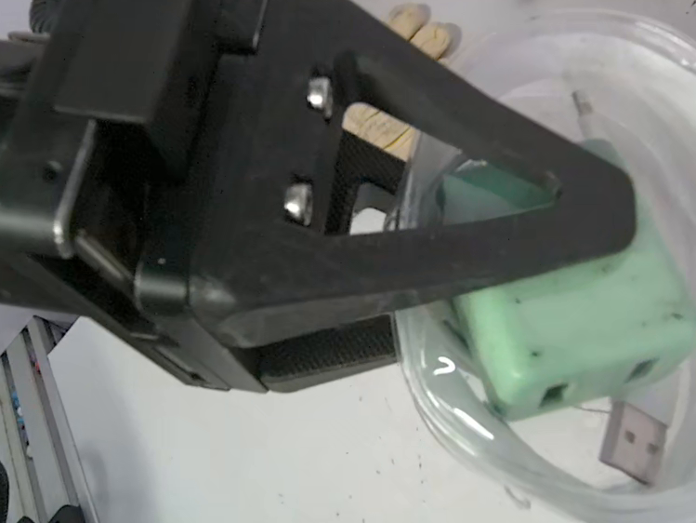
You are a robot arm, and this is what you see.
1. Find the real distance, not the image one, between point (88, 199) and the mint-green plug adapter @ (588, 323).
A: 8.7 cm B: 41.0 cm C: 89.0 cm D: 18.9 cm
A
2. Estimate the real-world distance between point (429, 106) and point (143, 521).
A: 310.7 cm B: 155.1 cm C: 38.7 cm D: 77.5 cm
C
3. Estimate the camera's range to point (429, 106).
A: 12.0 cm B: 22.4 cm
A
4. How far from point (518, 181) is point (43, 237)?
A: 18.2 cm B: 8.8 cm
B
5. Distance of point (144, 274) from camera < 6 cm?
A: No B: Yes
A
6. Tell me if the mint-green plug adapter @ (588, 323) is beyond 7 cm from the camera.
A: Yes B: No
A
